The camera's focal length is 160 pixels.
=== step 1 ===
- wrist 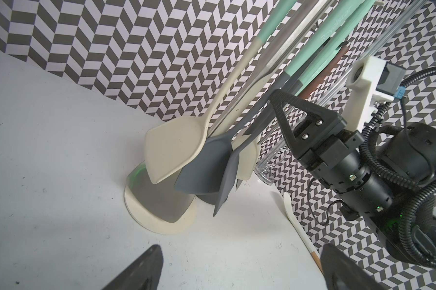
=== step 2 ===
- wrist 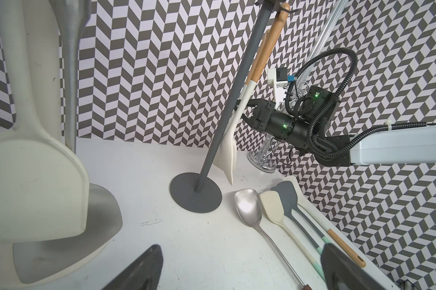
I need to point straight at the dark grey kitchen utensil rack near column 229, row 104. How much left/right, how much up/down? About 0.4 in to the left and 0.9 in up.
